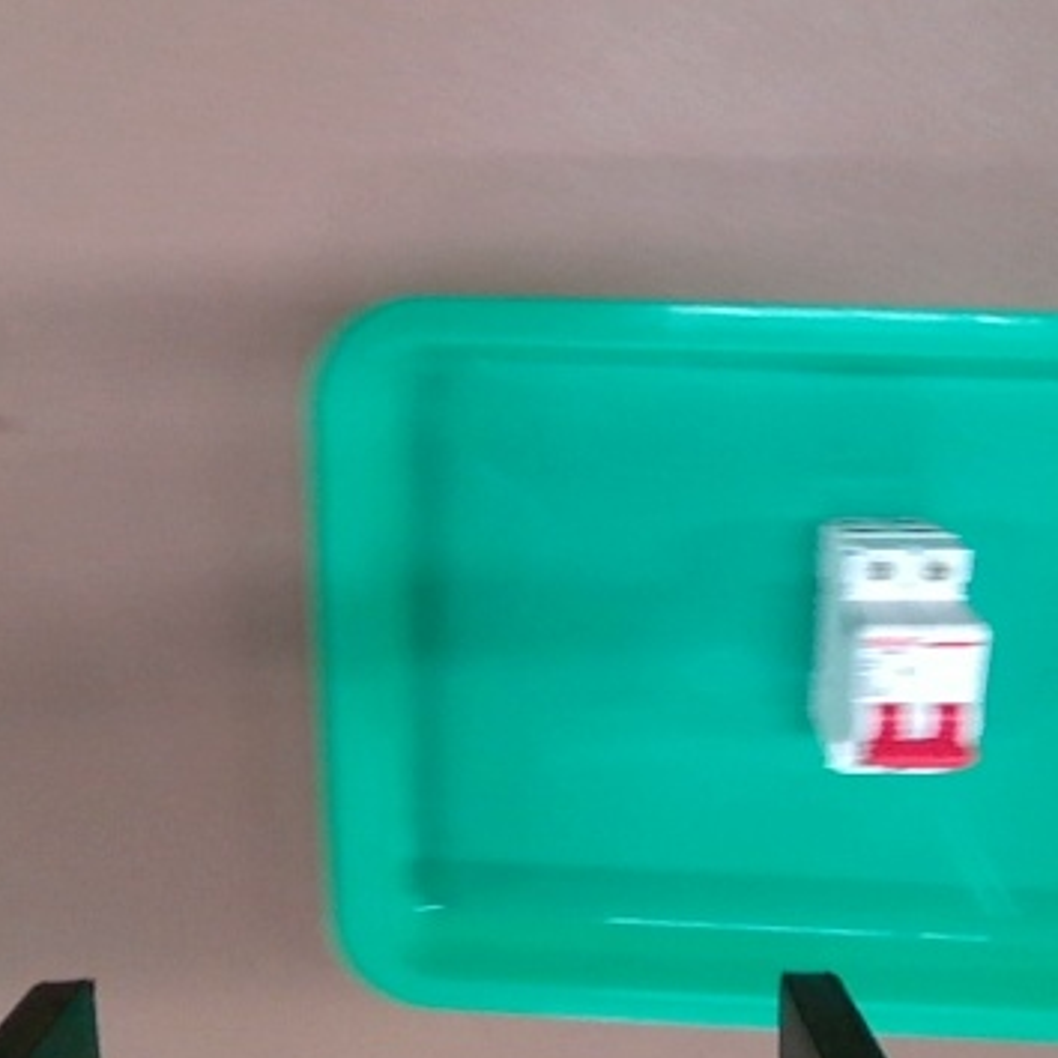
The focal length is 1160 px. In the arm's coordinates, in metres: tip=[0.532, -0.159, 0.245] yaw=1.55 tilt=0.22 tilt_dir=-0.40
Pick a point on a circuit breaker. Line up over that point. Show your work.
Circuit breaker: pixel (904, 644)
Going straight down, the gripper lands at: (534, 519)
Error right in the picture ≈ 0.113 m
Error up in the picture ≈ -0.020 m
Picture right, in the arm's axes = (cos(yaw), sin(yaw)) = (cos(1.55), sin(1.55)) = (0.021, 1.000)
Picture up, in the arm's axes = (-sin(yaw), cos(yaw)) = (-1.000, 0.021)
Move = error right × picture right + error up × picture up = 0.113 × (0.021, 1.000) + (-0.020) × (-1.000, 0.021) = (0.022, 0.113) m
Goal = tip + move = (0.532, -0.159) + (0.022, 0.113) = (0.554, -0.046) m
Distance to move = √(0.022² + 0.113²) = 0.115 m
Lined up before the move (within 0.02 m)? 0.115 ≥ 0.02, so no
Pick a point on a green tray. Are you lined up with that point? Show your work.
Green tray: pixel (590, 823)
Going straight down, the gripper lands at: (534, 519)
Error right in the picture ≈ 0.021 m
Error up in the picture ≈ -0.120 m
Picture right, in the arm's axes = (cos(yaw), sin(yaw)) = (cos(1.55), sin(1.55)) = (0.021, 1.000)
Picture up, in the arm's axes = (-sin(yaw), cos(yaw)) = (-1.000, 0.021)
Move = error right × picture right + error up × picture up = 0.021 × (0.021, 1.000) + (-0.120) × (-1.000, 0.021) = (0.120, 0.018) m
Goal = tip + move = (0.532, -0.159) + (0.120, 0.018) = (0.652, -0.141) m
Distance to move = √(0.120² + 0.018²) = 0.121 m
Lined up (within 0.02 m)? 0.121 ≥ 0.02, so no
